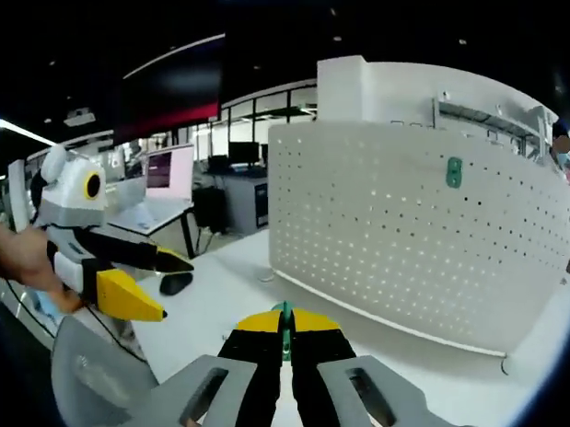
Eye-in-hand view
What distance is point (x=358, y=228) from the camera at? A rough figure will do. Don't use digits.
One foot.
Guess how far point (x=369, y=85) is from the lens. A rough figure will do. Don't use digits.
Seven feet.
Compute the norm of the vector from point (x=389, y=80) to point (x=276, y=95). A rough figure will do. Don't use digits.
Eight feet.
